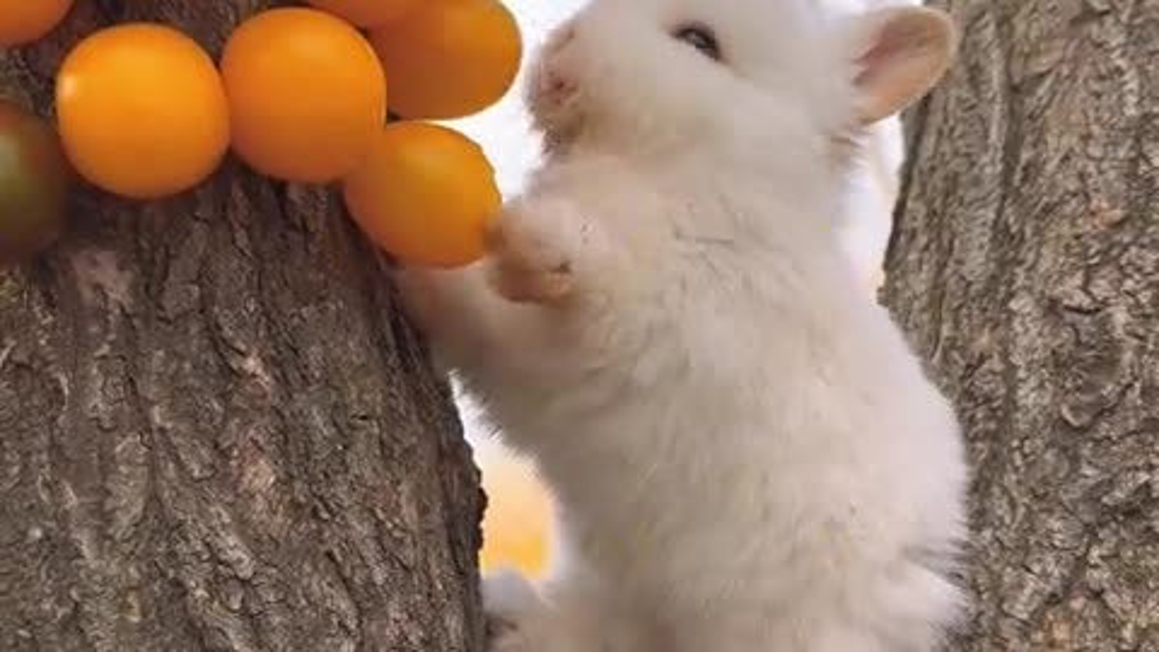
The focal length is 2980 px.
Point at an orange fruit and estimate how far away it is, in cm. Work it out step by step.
Location: (141, 112)
Edge pixels: (80, 42), (204, 177)
Size in the image = sqrt((204 - 80)^2 + (177 - 42)^2) = 183 px
Physical size: about 2.8 cm
Depth = focal length * physical size / size in the image = 2980 * 2.8 / 183 = 45.6 cm
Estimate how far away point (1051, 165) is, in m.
0.67
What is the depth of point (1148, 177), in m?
0.65
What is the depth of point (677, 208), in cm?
55.6
